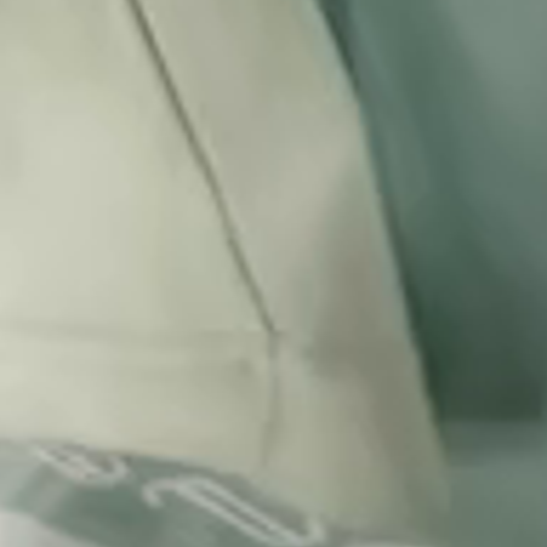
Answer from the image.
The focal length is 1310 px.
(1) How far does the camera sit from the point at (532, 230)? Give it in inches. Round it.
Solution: about 6in
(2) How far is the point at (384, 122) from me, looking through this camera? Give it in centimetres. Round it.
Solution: about 16cm
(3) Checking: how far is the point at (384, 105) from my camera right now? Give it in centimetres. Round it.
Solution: about 16cm
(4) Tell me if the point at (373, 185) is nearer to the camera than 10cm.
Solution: no
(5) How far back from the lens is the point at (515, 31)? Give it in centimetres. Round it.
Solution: about 15cm
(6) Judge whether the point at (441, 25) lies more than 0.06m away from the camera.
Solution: yes
